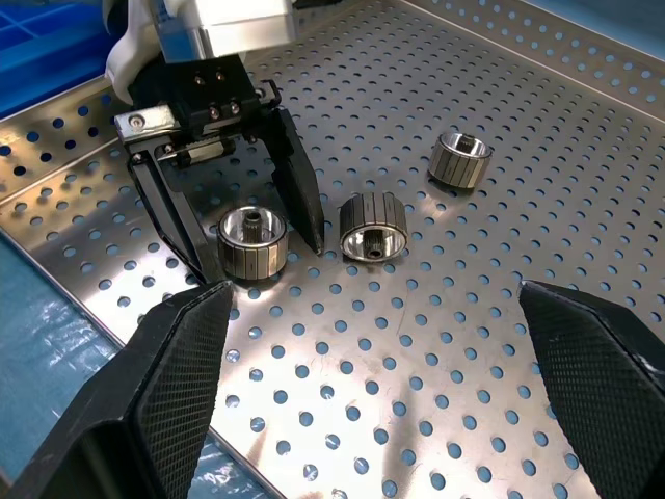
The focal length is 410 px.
Q: From this photo, how wide is the metal roller at [372, 218]?
[A] 0.033 m
[B] 0.068 m
A: [A] 0.033 m
